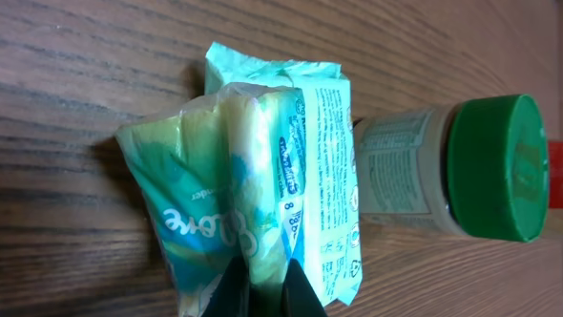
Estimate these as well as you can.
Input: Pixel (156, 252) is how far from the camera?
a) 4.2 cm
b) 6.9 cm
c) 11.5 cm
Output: c
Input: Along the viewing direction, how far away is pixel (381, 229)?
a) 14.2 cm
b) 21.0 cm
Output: b
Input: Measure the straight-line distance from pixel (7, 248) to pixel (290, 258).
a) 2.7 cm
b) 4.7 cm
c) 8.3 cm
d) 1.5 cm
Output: c
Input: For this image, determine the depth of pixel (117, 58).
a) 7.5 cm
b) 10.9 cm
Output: b
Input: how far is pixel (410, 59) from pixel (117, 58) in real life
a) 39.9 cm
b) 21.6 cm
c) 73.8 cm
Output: b
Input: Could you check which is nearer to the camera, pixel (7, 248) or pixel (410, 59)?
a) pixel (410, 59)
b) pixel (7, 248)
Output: b
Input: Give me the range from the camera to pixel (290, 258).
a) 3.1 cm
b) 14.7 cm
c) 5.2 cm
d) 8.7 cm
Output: d
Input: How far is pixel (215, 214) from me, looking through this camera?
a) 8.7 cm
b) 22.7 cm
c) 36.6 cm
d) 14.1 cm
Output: a
